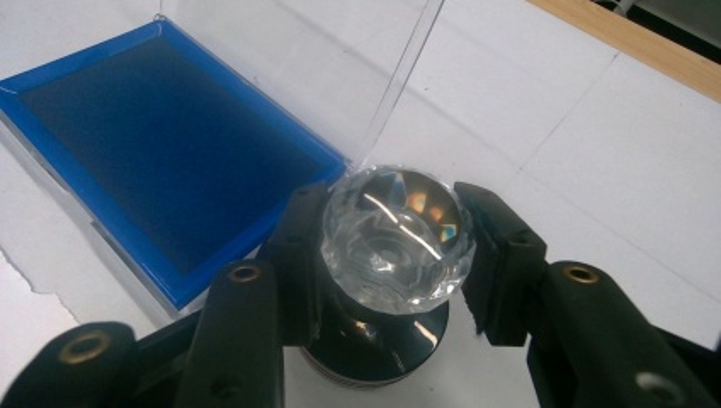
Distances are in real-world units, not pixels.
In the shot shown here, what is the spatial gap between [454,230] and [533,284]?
0.066ft

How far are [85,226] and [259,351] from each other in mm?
128

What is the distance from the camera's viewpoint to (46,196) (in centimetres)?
14.8

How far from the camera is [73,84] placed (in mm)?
162

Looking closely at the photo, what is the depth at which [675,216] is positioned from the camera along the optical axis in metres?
0.183

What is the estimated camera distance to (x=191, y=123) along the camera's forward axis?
158 mm

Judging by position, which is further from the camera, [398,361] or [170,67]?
[170,67]

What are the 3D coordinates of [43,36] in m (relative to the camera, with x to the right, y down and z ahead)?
(-0.169, -0.089, 0.196)

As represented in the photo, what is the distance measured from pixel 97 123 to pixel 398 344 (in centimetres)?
14.9

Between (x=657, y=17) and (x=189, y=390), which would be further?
(x=657, y=17)

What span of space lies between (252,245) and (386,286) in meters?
0.066

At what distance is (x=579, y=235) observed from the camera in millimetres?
169

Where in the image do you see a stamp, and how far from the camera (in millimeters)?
(397,233), 86 millimeters

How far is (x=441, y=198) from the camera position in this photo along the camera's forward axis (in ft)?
0.296

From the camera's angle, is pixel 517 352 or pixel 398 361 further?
pixel 517 352

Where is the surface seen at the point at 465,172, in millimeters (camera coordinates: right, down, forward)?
(52, -15, 181)

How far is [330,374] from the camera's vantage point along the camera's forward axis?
102mm

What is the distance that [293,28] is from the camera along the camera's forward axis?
226 mm
